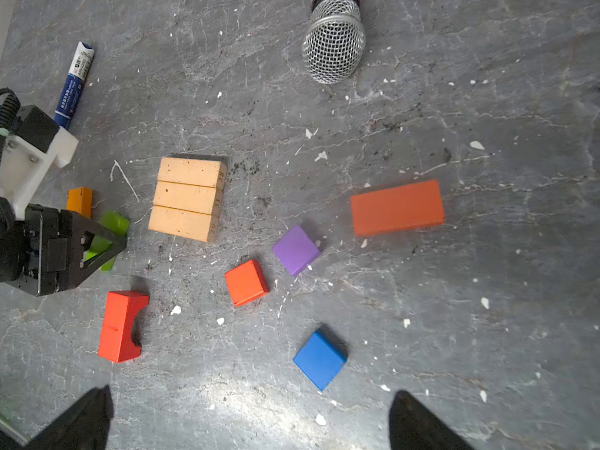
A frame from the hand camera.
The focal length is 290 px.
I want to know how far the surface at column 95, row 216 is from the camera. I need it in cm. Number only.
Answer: 32.5
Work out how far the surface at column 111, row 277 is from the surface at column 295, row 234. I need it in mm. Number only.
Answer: 225
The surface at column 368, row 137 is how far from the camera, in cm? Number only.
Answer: 26.0
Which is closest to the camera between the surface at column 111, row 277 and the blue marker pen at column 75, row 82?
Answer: surface at column 111, row 277
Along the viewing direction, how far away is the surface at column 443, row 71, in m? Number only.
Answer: 0.255
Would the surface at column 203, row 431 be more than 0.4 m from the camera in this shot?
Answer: no
